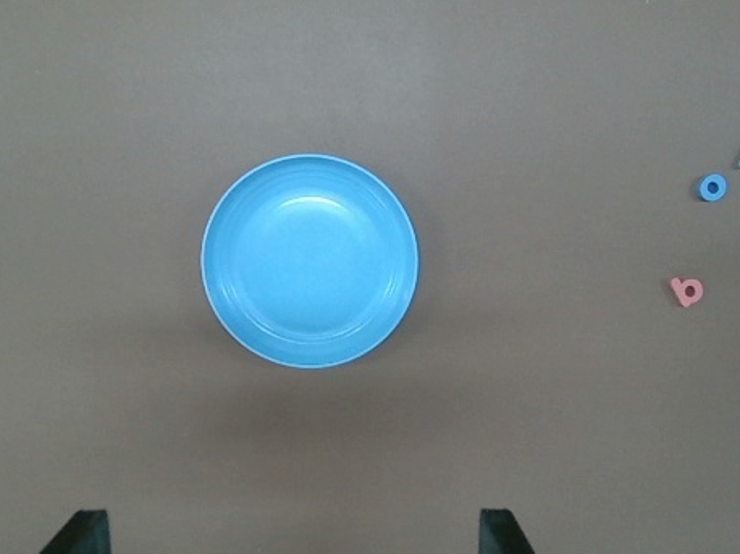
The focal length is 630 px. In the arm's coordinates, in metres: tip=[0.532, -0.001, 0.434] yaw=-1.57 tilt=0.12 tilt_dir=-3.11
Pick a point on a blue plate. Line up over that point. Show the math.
Blue plate: pixel (307, 243)
Going straight down, the gripper lands at: (323, 258)
Offset right in the image ≈ -0.014 m
Offset up in the image ≈ 0.014 m
Image right, in the arm's axes = (cos(yaw), sin(yaw)) = (cos(-1.57), sin(-1.57)) = (0.001, -1.000)
Image up, in the arm's axes = (-sin(yaw), cos(yaw)) = (1.000, 0.001)
Move = offset right * image right + offset up * image up = -0.014 * (0.001, -1.000) + 0.014 * (1.000, 0.001) = (0.014, 0.014) m
New position = tip + move = (0.532, -0.001) + (0.014, 0.014) = (0.546, 0.013) m
Distance to move = sqrt(0.014^2 + 0.014^2) = 0.01980 m
Lined up before moving (within 0.02 m)? 0.01980 < 0.02, so yes
